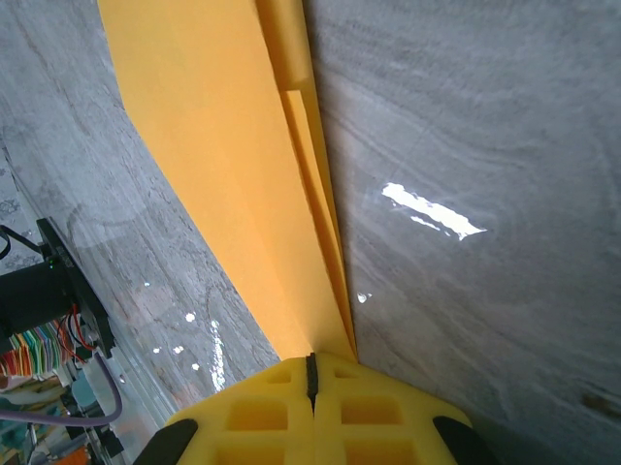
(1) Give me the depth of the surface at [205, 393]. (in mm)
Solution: It's 185 mm away.
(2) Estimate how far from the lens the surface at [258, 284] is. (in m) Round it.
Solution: 0.10 m from the camera.
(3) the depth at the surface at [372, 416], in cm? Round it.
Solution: Around 7 cm.
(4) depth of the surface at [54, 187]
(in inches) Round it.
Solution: Roughly 12 in.
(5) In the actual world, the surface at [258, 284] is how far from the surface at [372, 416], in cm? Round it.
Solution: approx 4 cm
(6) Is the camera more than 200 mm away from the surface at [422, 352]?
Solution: No
